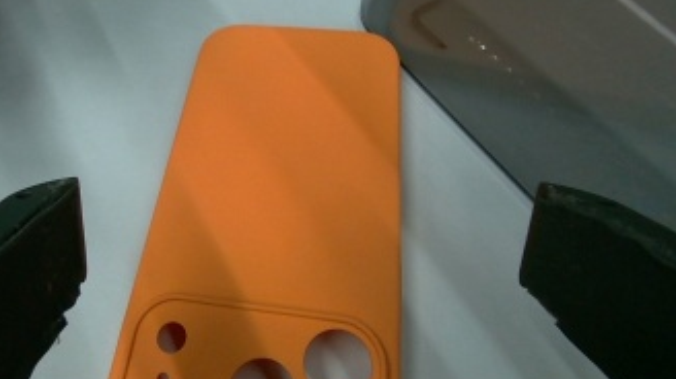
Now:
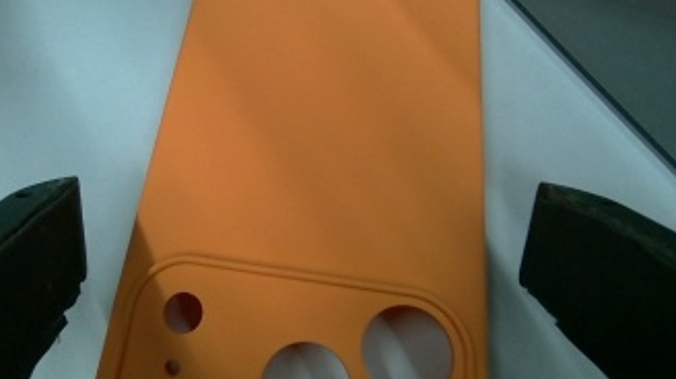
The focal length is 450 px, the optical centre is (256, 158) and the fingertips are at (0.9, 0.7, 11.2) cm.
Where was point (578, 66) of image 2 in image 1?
[482, 146]
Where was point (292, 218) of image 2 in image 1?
[255, 264]
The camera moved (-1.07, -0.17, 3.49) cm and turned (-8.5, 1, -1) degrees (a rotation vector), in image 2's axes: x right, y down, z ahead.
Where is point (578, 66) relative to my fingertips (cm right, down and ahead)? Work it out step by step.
In image 1: (482, 146)
Lens distortion: small
Corrected for the turn = (482, 146) rotated by (8.5, -1, 1) degrees = (476, 83)
Shift in x = 476 - 578 = -102 px
Pixels from centre = 476 - 256 = 220 px
Depth = (focal length * move right - pixels from centre * move ahead) / shift = (450 * (-1.07) - 220 * 3.49) / (-102) = (-481.5 - 767.8) / (-102) = -1249.3 / (-102) = 12.2 cm
Right of the camera = (x - centre x) * depth / focal length = (578 - 256) * 12.2 / 450 = 8.7 cm
Down from the camera = (y - centre y) * depth / focal length = (66 - 158) * 12.2 / 450 = -2.5 cm
Offset = (right, down, depth) - fingertips = (8.7, -2.5, 12.2) - (0.9, 0.7, 11.2) = (7.8, -3.2, 1.0) cm
Between the fingers? no
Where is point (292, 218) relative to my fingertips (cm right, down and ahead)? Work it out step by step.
In image 1: (255, 264)
Lens distortion: small
Corrected for the turn = (255, 264) rotated by (8.5, -1, 1) degrees = (246, 195)
Shift in x = 246 - 292 = -46 px
Pixels from centre = 246 - 256 = -10 px
Depth = (focal length * move right - pixels from centre * move ahead) / shift = (450 * (-1.07) - (-10) * 3.49) / (-46) = (-481.5 - (-34.9)) / (-46) = -446.6 / (-46) = 9.7 cm
Right of the camera = (x - centre x) * depth / focal length = (292 - 256) * 9.7 / 450 = 0.8 cm
Down from the camera = (y - centre y) * depth / focal length = (218 - 158) * 9.7 / 450 = 1.3 cm
Offset = (right, down, depth) - fingertips = (0.8, 1.3, 9.7) - (0.9, 0.7, 11.2) = (-0.1, 0.6, -1.5) cm
Between the fingers? yes
